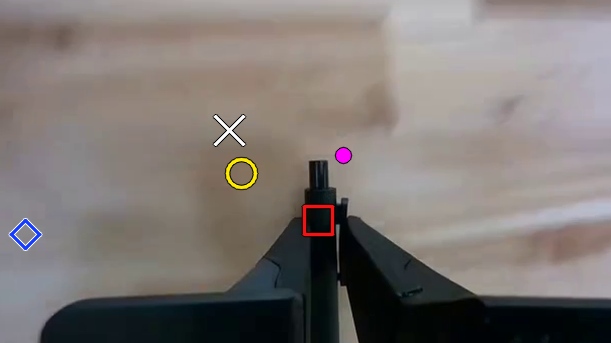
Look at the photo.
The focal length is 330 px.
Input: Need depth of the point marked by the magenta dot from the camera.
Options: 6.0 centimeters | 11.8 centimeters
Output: 11.8 centimeters
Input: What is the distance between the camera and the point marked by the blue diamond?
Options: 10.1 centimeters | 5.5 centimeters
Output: 10.1 centimeters
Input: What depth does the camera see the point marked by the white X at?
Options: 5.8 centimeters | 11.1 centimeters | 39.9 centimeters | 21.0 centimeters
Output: 11.1 centimeters
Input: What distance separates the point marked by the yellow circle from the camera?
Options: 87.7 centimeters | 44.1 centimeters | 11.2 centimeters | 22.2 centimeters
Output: 11.2 centimeters
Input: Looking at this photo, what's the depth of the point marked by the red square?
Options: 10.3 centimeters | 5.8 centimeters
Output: 10.3 centimeters
